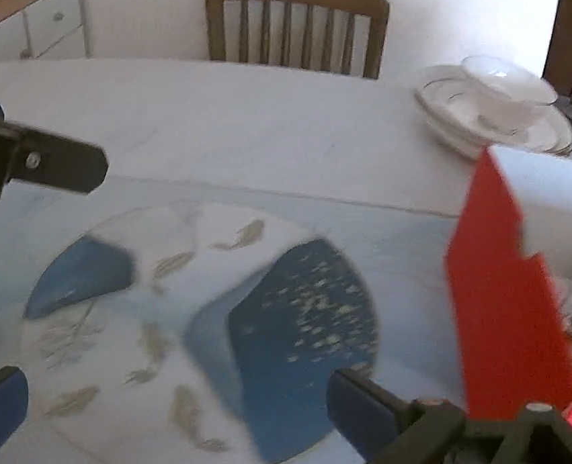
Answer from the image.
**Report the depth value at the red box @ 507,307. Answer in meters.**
0.255 metres

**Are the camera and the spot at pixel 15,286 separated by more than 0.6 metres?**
No

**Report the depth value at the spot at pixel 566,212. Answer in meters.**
0.338 metres

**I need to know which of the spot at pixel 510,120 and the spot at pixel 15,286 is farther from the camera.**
The spot at pixel 510,120

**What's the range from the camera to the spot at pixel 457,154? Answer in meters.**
0.512 metres

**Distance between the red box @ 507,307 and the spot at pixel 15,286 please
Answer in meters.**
0.326 metres

